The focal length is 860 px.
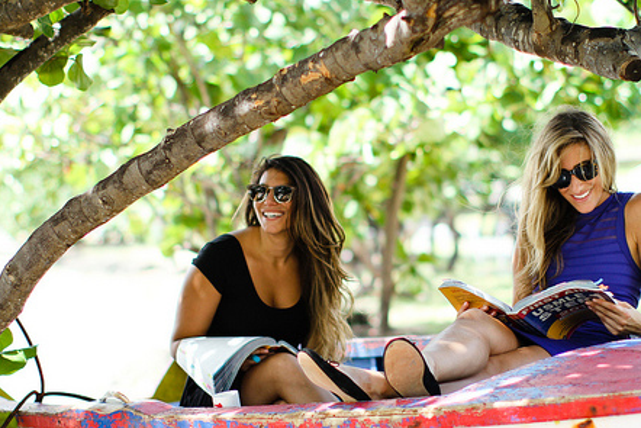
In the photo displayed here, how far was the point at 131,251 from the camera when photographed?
89.3ft

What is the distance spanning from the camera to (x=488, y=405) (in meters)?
2.05

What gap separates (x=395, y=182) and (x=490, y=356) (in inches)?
197

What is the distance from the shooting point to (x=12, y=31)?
2.81 metres

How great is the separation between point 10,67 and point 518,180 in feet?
6.57

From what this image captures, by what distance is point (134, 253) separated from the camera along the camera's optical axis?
87.4 ft

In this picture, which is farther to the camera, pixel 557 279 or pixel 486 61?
pixel 486 61

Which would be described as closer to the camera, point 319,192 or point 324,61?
point 324,61

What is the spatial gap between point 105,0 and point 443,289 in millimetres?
1528

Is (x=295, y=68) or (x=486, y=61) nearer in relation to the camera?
(x=295, y=68)

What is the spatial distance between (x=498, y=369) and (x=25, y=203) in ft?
35.6

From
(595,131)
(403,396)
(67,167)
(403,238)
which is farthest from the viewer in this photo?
(403,238)

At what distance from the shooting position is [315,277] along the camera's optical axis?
340 cm

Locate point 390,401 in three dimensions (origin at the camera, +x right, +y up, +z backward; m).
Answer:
(0.18, -0.48, -2.20)

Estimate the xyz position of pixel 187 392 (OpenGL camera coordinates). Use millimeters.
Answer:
(-500, -673, -3238)

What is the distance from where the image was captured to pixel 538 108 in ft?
19.5

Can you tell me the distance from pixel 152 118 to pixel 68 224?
422cm

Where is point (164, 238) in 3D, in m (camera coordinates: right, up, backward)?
(-1.30, -0.21, -7.20)

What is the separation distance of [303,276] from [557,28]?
158 cm

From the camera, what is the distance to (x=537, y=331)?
9.83 feet

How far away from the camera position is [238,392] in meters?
2.76

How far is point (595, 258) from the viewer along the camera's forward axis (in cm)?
307

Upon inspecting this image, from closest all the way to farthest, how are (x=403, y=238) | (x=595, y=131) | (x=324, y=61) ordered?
(x=324, y=61) → (x=595, y=131) → (x=403, y=238)
